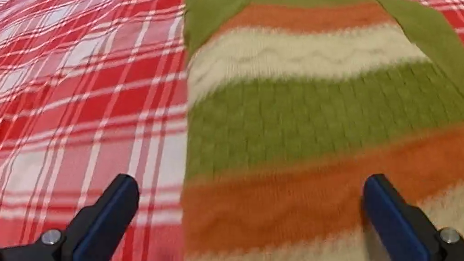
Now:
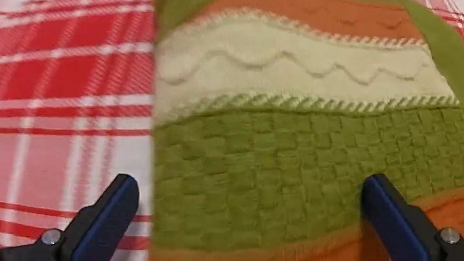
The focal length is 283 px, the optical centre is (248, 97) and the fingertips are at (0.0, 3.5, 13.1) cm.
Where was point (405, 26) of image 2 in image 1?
[377, 16]
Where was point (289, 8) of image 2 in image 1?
[274, 23]
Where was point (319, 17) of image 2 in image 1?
[299, 24]
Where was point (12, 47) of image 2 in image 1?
[81, 89]
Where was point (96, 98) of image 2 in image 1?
[151, 112]
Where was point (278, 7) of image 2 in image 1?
[266, 24]
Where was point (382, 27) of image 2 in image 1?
[355, 20]
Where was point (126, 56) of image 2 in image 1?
[171, 82]
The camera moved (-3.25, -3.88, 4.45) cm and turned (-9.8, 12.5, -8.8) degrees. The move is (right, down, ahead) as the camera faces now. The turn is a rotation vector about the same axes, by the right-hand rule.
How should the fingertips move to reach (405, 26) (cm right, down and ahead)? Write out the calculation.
In image 1: (377, 16)
Lens distortion: too large to triangulate
Depth by eye ≈ 15.3 cm
Right of the camera ≈ 9.8 cm
Down from the camera ≈ -4.4 cm
From the fingertips = (right, down, depth) - fingertips = (9.8, -4.4, 15.3) - (0.0, 3.5, 13.1) = (9.8, -7.9, 2.2) cm
If I closed now, would that point be between the fingertips? no
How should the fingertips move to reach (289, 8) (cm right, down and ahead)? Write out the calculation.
In image 1: (274, 23)
Lens distortion: small
Corrected for the turn = (274, 23) rotated by (9.8, -12.5, 8.8) degrees = (227, -31)
Parallax in x = 227 - 289 = -62 px
Pixels from centre = 227 - 248 = -21 px
Depth = (focal length × move right - pixels from centre × move ahead) / parallax = (283 × (-3.25) - (-21) × 4.45) / (-62) = (-919.75 - (-93.45)) / (-62) = -826.3 / (-62) = 13.3 cm
Right of the camera ≈ 2.0 cm
Down from the camera ≈ -4.4 cm
From the fingertips = (right, down, depth) - fingertips = (2.0, -4.4, 13.3) - (0.0, 3.5, 13.1) = (2.0, -7.9, 0.2) cm
If I closed now, would that point be between the fingertips? no
